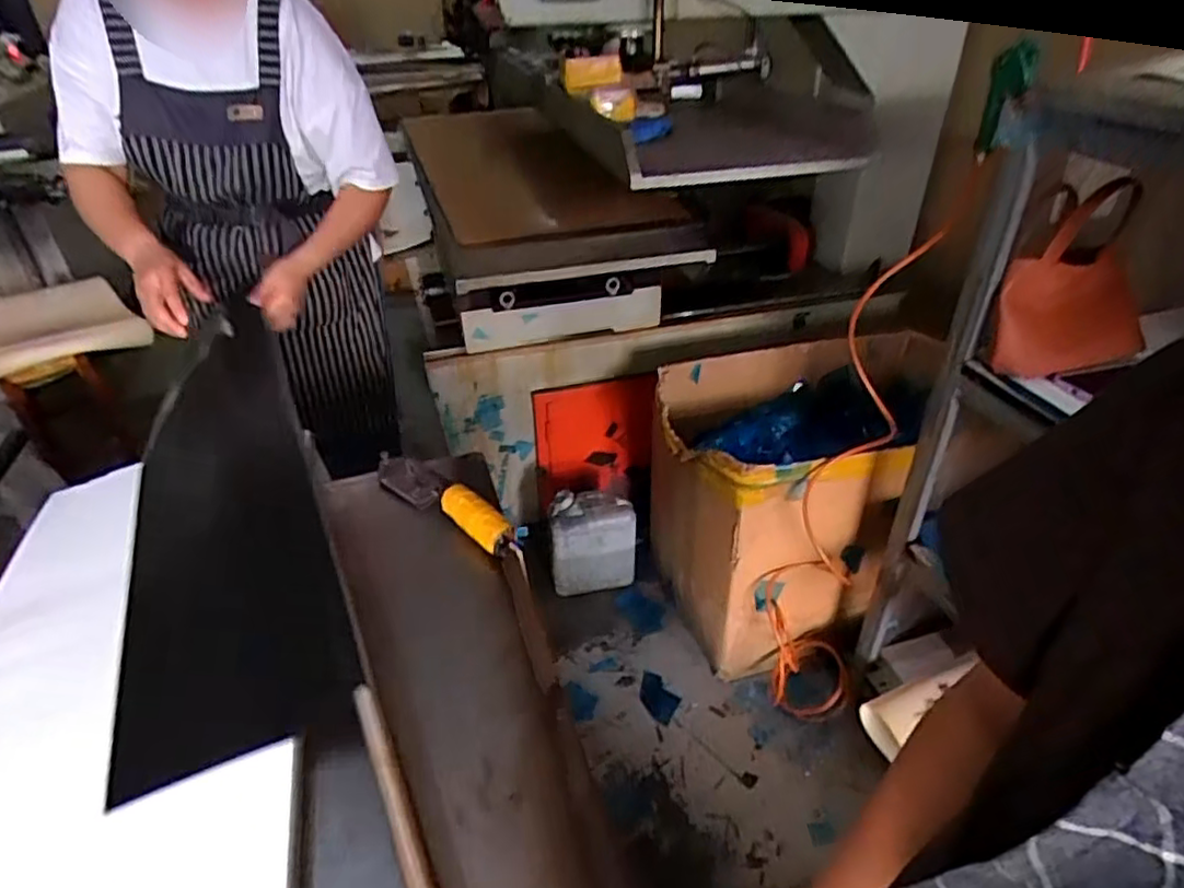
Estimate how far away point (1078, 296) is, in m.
0.907
